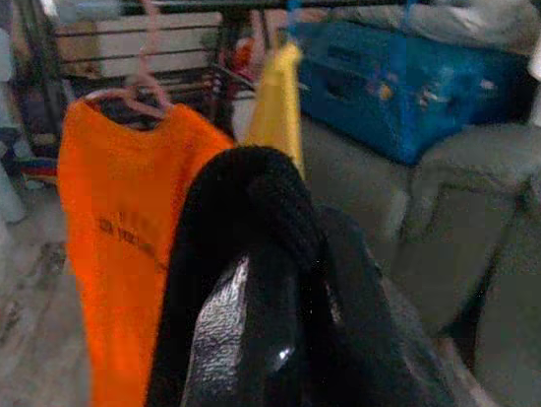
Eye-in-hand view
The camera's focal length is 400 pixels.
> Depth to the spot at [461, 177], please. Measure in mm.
775 mm
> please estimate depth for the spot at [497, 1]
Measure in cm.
85.5 cm
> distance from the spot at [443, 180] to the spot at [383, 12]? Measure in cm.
50.7 cm
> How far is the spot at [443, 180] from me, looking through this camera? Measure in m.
0.811 m
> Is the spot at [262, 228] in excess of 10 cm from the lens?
No
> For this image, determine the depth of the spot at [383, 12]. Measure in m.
1.036 m
